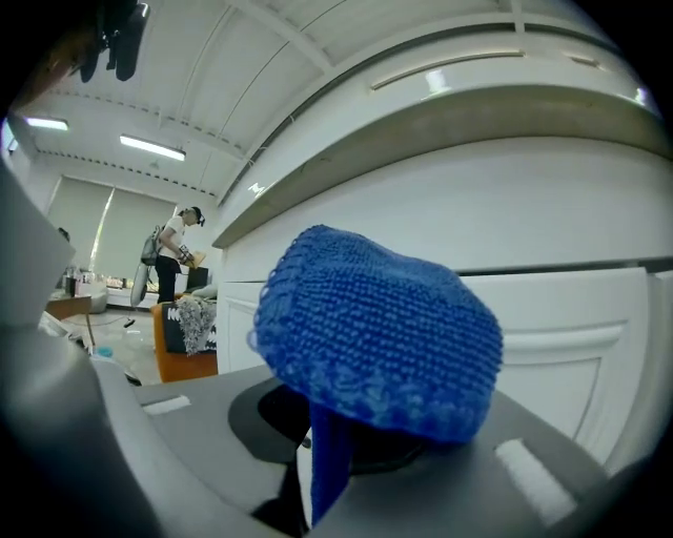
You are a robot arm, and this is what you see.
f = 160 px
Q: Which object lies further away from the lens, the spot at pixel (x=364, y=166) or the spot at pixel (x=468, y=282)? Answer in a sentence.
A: Comparing the spot at pixel (x=364, y=166) with the spot at pixel (x=468, y=282), the object at greater depth is the spot at pixel (x=364, y=166).
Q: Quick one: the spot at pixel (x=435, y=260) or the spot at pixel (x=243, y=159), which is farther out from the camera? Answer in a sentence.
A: In terms of distance to the camera, between the spot at pixel (x=243, y=159) and the spot at pixel (x=435, y=260) the larger belongs to the spot at pixel (x=243, y=159).
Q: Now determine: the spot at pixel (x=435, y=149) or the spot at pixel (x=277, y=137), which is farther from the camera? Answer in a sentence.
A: Looking at the spot at pixel (x=435, y=149) and the spot at pixel (x=277, y=137), the one further back is the spot at pixel (x=277, y=137).
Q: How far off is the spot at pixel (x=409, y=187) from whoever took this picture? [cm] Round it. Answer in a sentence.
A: Relative to the camera, the spot at pixel (x=409, y=187) sits at a depth of 10 cm.
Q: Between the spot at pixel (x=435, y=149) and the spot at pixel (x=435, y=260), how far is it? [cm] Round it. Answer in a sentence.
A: The Euclidean distance from the spot at pixel (x=435, y=260) to the spot at pixel (x=435, y=149) measures 8 cm.
